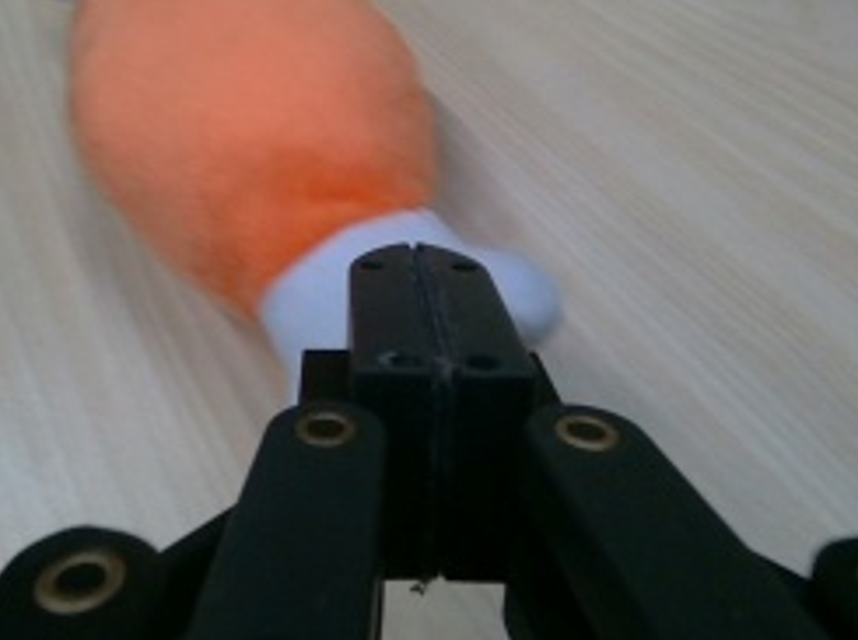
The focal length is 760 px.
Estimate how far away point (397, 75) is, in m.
0.150
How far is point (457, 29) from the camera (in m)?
0.219
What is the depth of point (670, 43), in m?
0.204
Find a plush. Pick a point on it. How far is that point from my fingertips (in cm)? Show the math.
Where the fingertips would meet: at (395, 292), depth ≈ 11.2 cm
Plush: at (250, 106), depth ≈ 13.8 cm
Ahead = object depth - fingertip depth = 13.8 - 11.2 = 2.6 cm
Right of the fingertips ≈ -2.4 cm
Down from the fingertips ≈ -3.2 cm
Total distance = sqrt(ahead^2 + right^2 + down^2) = sqrt(2.6^2 + (-2.4)^2 + (-3.2)^2) = 4.8 cm
